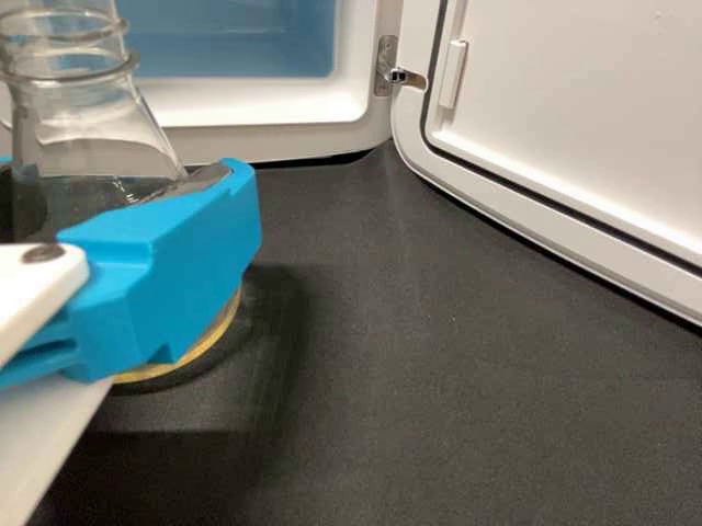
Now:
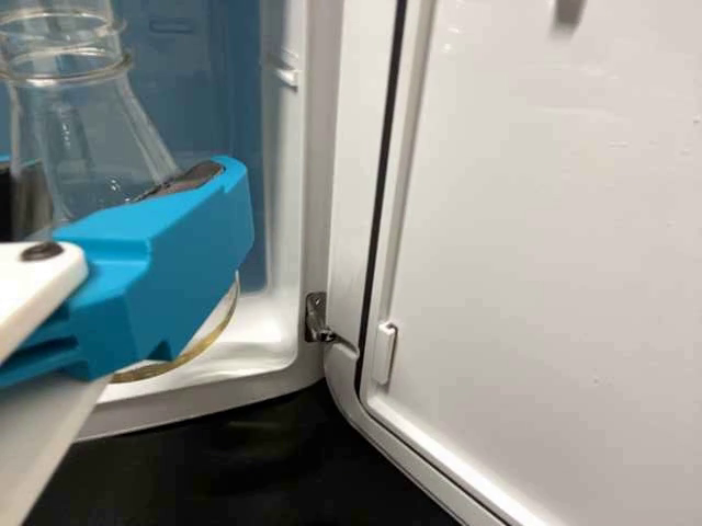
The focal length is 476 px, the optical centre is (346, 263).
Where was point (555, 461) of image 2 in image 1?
[610, 121]
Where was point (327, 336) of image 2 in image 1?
[397, 76]
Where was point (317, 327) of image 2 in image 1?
[388, 70]
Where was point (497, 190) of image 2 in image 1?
out of view
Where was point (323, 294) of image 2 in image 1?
[394, 38]
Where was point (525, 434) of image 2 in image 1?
[585, 104]
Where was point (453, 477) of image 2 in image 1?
[510, 177]
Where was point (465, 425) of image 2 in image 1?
[527, 122]
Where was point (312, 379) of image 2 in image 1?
[378, 141]
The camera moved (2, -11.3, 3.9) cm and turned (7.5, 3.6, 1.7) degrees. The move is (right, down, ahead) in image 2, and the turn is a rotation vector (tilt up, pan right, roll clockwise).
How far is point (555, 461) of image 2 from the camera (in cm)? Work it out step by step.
Match in image 1: (610, 121)
Lens distortion: small
With the camera's turn undone = (610, 121) rotated by (-7.5, -3.6, -1.7) degrees = (562, 183)
Shift in y = 183 - 461 = -278 px
Pixels from centre = 183 - 263 = -80 px
Depth = (focal length * move down - pixels from centre * move ahead) / shift = (476 * (-11.3) - (-80) * 3.9) / (-278) = (-5378.8 - (-312)) / (-278) = -5066.8 / (-278) = 18.2 cm
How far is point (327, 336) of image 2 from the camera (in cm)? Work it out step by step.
Match in image 1: (397, 76)
Lens distortion: small
With the camera's turn undone = (397, 76) rotated by (-7.5, -3.6, -1.7) degrees = (361, 145)
Shift in y = 145 - 336 = -191 px
Pixels from centre = 145 - 263 = -118 px
Depth = (focal length * move down - pixels from centre * move ahead) / shift = (476 * (-11.3) - (-118) * 3.9) / (-191) = (-5378.8 - (-460.2)) / (-191) = -4918.6 / (-191) = 25.8 cm
